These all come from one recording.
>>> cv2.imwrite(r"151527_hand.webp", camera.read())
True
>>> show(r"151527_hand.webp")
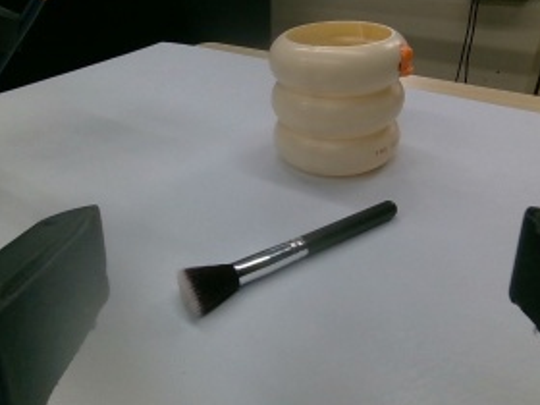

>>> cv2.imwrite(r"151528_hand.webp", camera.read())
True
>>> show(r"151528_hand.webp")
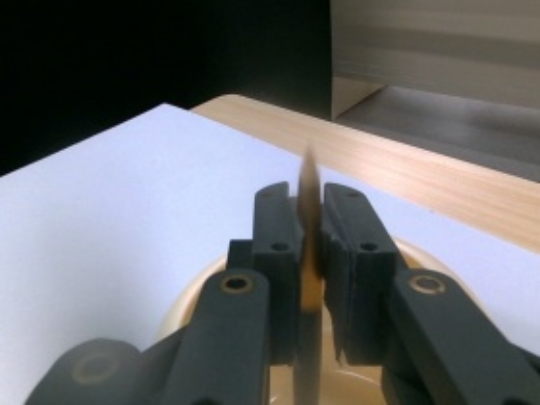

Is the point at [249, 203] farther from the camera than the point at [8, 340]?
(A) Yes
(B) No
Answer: (A)
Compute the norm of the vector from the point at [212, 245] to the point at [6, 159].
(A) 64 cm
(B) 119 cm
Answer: (A)
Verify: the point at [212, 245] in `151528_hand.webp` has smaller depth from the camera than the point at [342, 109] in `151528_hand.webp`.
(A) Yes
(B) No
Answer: (A)
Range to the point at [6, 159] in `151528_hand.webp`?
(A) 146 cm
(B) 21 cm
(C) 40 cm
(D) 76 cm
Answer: (D)
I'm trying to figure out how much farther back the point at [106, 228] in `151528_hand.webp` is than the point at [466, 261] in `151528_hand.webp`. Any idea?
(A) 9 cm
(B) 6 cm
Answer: (A)
